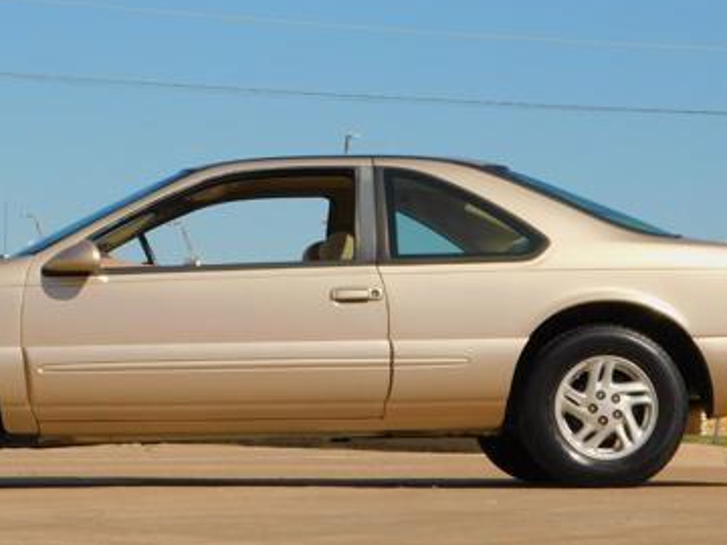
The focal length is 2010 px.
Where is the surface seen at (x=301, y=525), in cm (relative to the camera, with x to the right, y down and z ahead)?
(-20, 82, 645)

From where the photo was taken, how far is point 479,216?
876 cm

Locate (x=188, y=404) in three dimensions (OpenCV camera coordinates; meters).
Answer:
(-0.73, 0.55, 8.32)

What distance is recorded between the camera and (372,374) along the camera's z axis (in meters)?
8.35

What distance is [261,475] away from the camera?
10.7 meters

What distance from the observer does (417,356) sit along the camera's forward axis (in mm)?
8372

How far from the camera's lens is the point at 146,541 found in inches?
222

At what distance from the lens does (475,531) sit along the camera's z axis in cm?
642

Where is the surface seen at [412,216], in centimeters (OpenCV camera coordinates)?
(21, -24, 870)

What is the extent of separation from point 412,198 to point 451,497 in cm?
151

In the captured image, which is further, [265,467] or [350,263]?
[265,467]

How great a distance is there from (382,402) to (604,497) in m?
1.05

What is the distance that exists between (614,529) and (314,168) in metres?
2.77

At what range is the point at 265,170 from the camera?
8793 mm

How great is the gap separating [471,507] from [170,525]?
1.44 meters

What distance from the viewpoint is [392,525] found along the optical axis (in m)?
6.51

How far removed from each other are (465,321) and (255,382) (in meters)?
0.92

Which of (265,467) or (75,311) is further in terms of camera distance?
(265,467)

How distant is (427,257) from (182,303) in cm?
106

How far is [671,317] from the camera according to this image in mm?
8582
